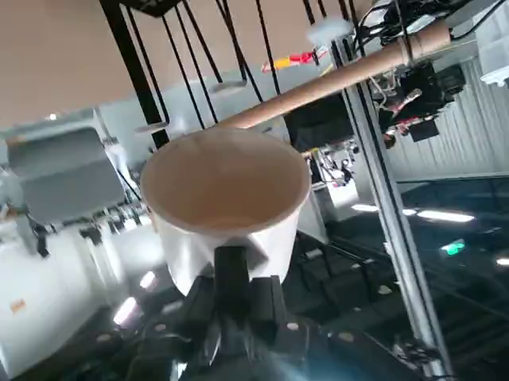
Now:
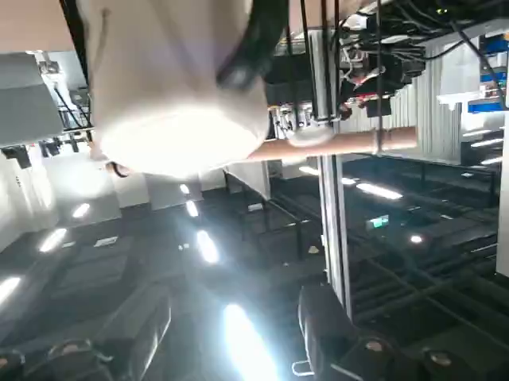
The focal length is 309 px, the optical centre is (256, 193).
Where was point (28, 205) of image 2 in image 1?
[102, 281]
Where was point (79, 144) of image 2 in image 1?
[141, 217]
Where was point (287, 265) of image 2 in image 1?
[359, 309]
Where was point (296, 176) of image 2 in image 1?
[351, 216]
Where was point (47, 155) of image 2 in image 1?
[115, 231]
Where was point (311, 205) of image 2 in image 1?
[372, 243]
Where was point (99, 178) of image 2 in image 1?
[160, 247]
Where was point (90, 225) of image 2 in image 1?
[156, 293]
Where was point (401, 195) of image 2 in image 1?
[473, 217]
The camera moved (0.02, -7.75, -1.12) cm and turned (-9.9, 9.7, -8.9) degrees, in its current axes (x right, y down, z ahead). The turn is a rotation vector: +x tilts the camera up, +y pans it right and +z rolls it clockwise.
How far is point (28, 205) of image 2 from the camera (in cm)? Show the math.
In image 1: (102, 281)
Lens distortion: small
With the camera's turn undone = (102, 281) rotated by (9.9, -9.7, 8.9) degrees = (27, 201)
Disparity in y = 201 - 205 = -4 px, too small to triangulate
Depth ≈ 592.8 cm
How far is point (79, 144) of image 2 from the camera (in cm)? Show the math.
In image 1: (141, 217)
Lens distortion: small
With the camera's turn undone = (141, 217) rotated by (9.9, -9.7, 8.9) degrees = (78, 139)
Disparity in y = 139 - 144 = -5 px, too small to triangulate
Depth ≈ 653.0 cm
